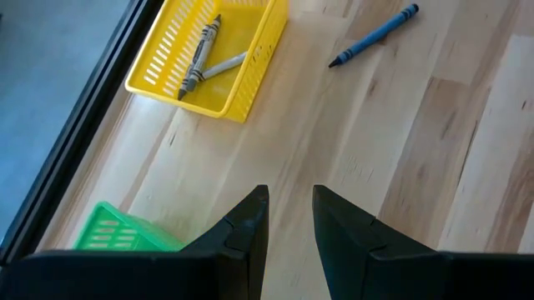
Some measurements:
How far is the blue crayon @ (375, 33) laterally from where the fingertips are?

85 millimeters right.

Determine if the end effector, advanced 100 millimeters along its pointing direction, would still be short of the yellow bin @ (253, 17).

Yes.

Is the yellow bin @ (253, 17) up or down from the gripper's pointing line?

Up.

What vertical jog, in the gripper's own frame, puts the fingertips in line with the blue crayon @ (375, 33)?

73 millimeters up.

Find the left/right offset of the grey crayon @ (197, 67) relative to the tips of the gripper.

85 millimeters left.

